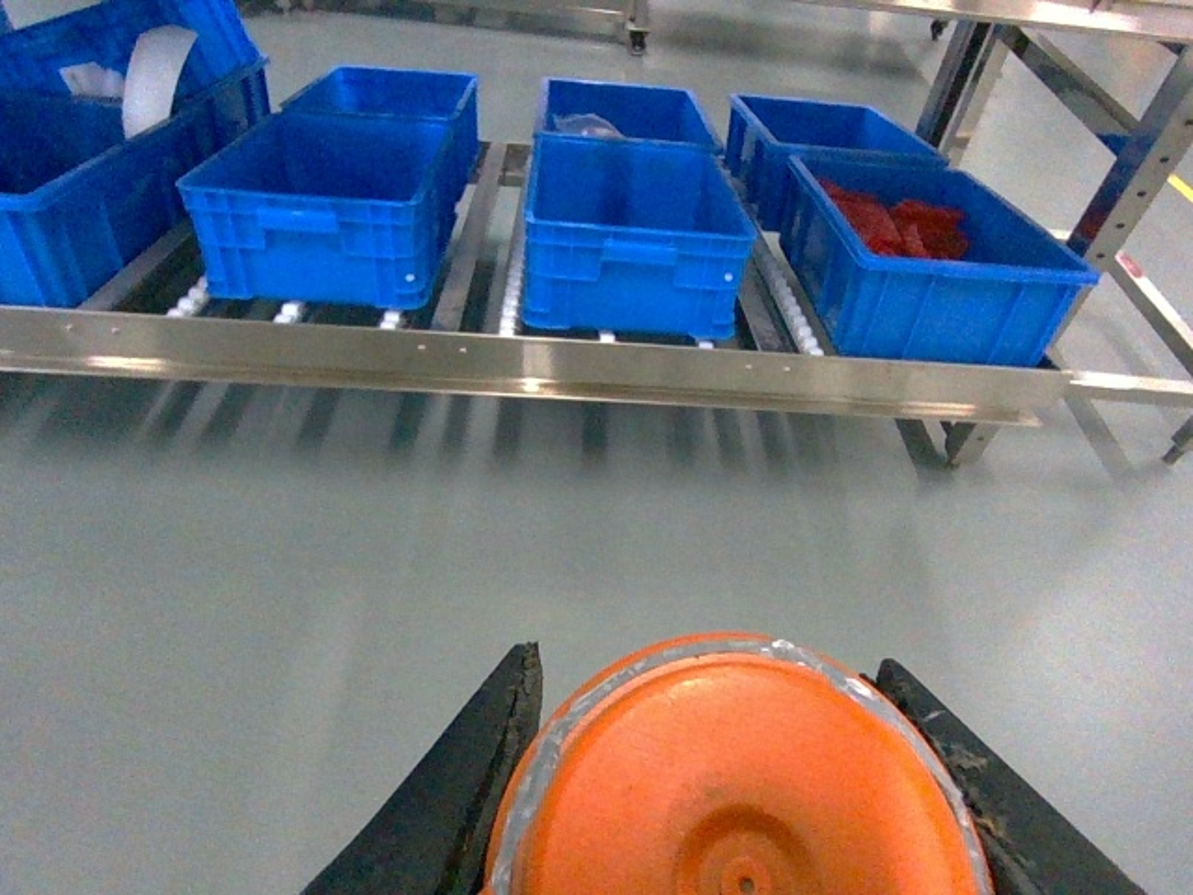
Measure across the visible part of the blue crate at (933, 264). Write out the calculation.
True size ≈ 51.4 cm
Endpoints: (785, 253), (1097, 278)
Size in pixels = √((1097 − 785)² + (278 − 253)²) = 313 px
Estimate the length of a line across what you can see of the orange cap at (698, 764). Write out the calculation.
True size ≈ 3.9 cm
Endpoints: (521, 764), (938, 764)
Size in pixels = 938 − 521 = 417 px
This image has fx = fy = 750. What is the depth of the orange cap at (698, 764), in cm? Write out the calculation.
Distance = focal length × true size ÷ size in pixels = 750 × 3.9 ÷ 417 = 7.0 cm
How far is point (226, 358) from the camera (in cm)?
104.5
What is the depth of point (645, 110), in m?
1.757
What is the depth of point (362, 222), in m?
1.023
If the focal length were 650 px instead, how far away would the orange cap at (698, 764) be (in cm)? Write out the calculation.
Distance = focal length × true size ÷ size in pixels = 650 × 3.9 ÷ 417 = 6.1 cm
